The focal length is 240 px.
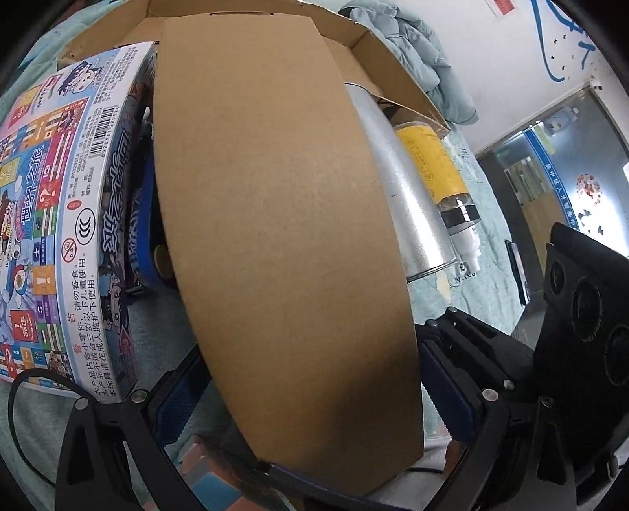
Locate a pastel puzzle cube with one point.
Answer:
(212, 479)

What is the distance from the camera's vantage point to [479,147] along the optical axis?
193.6cm

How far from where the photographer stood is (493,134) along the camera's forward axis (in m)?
1.688

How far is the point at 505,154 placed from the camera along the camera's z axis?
1850mm

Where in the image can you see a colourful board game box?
(59, 219)

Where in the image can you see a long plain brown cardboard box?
(283, 219)

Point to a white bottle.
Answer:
(465, 244)

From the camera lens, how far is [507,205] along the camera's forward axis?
6.546 ft

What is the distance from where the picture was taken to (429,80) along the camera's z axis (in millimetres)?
472

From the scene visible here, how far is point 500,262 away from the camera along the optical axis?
1.134 feet
